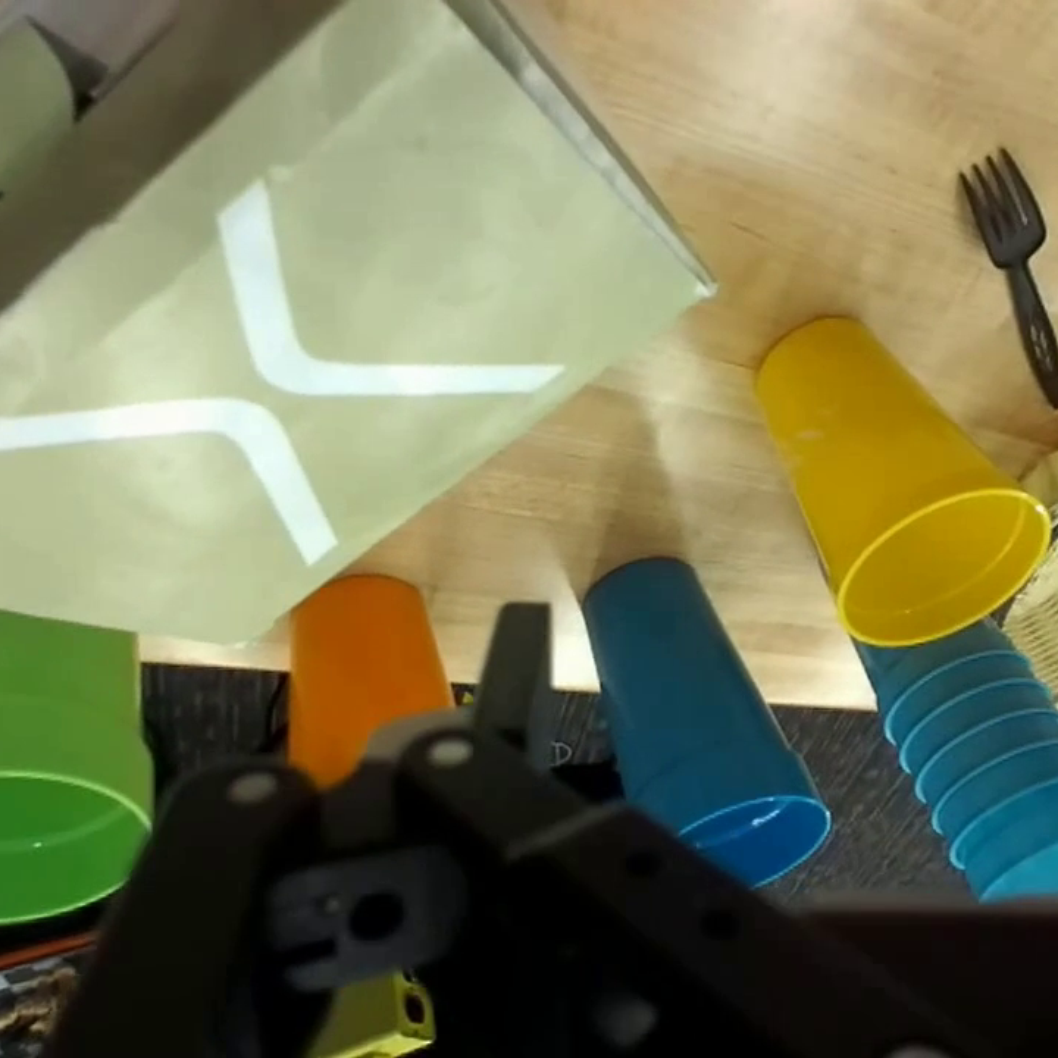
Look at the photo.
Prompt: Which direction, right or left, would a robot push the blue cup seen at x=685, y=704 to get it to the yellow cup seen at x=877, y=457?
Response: Right.

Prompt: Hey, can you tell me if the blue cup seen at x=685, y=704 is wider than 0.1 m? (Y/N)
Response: N.

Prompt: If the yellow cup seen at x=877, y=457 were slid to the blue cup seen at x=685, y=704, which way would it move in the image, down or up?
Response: Down.

